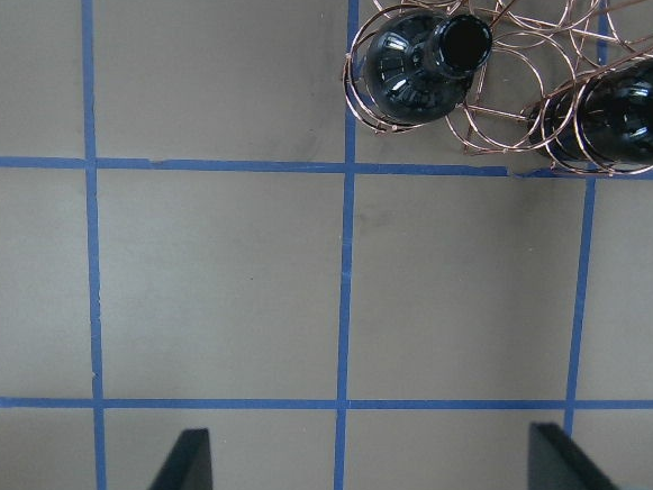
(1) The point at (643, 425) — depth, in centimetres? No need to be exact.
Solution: The camera is 54 centimetres from the point at (643, 425).
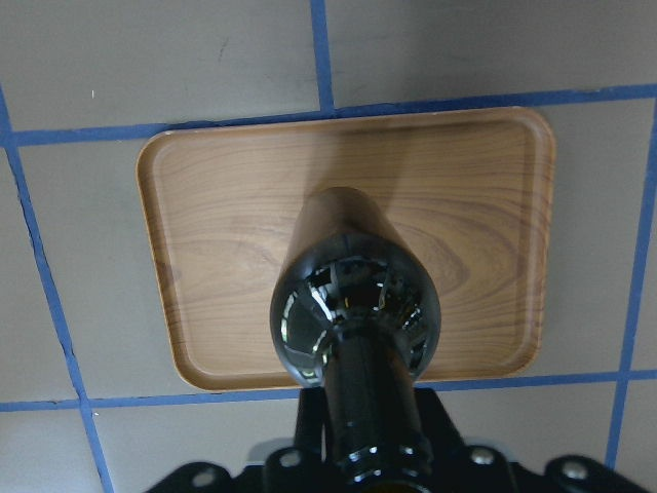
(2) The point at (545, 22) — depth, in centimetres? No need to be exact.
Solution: The camera is 33 centimetres from the point at (545, 22).
